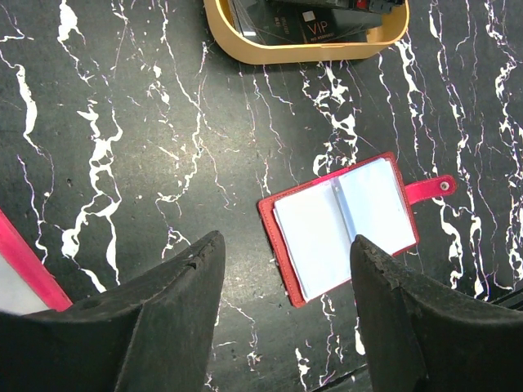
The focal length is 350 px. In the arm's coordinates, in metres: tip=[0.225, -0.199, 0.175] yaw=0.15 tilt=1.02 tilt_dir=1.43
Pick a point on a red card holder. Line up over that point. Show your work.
Red card holder: pixel (439, 187)
Spot straight below the gripper: (206, 233)
Gap right in the picture ≈ 0.260 m
Gap up in the picture ≈ 0.050 m
Picture right, in the arm's axes = (cos(yaw), sin(yaw)) = (cos(0.15), sin(0.15)) = (0.989, 0.149)
Picture up, in the arm's axes = (-sin(yaw), cos(yaw)) = (-0.149, 0.989)
Move = gap right × picture right + gap up × picture up = 0.260 × (0.989, 0.149) + 0.050 × (-0.149, 0.989) = (0.250, 0.088) m
New position = tip + move = (0.225, -0.199) + (0.250, 0.088) = (0.475, -0.111) m
Length of the move = √(0.250² + 0.088²) = 0.265 m
Lined up before moving (within 0.02 m)? 0.265 ≥ 0.02, so no
